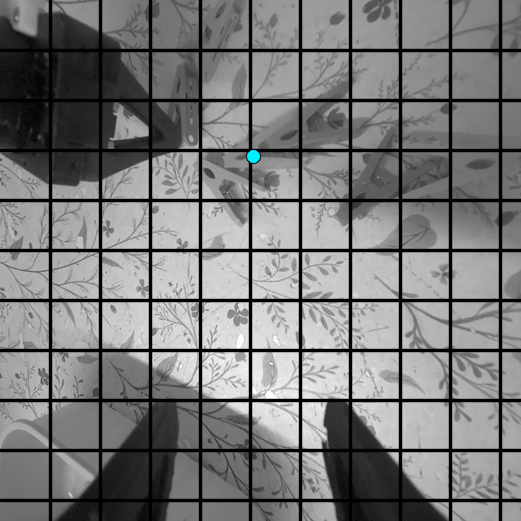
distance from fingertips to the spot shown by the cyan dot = 0.148 m.
